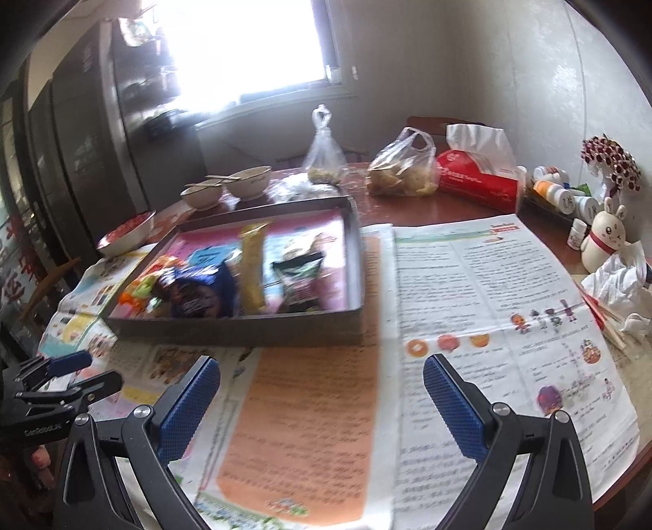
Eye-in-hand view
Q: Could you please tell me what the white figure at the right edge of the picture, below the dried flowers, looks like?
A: A white rabbit figurine
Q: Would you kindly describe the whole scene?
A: A table by a bright window is partly covered with printed paper sheets, and a shallow container of wrapped snacks sits on them. Bowls, plastic bags, tissues and small household items are gathered towards the back and right. Black gripper jaws with blue pads reach in from the bottom of the view.
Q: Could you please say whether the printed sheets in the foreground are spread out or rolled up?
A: They are spread out flat on the table.
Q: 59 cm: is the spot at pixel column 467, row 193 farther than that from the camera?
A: Nope.
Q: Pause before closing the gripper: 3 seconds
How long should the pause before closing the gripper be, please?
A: 3 seconds
